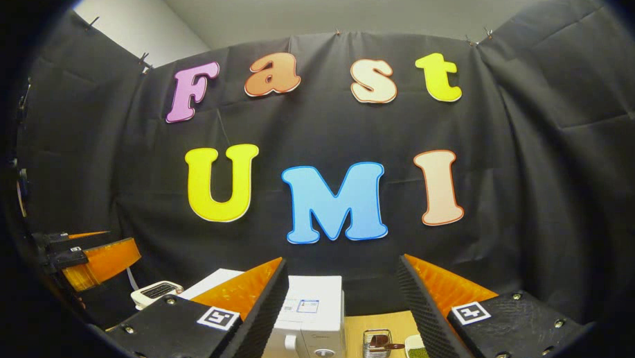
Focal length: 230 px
Need to know the nearer one: point column 194, row 28 or point column 354, row 107.
point column 354, row 107

Camera distance of the microwave oven near column 310, row 329, in mm?
around 338 mm

Tell me the distance from the viewpoint to point column 237, row 129. Give it in mm.
around 774 mm

Which one is more distant from the lens: point column 278, row 200 or point column 341, row 10?
point column 341, row 10

What depth does the camera see point column 200, row 250 at, in mm?
around 732 mm

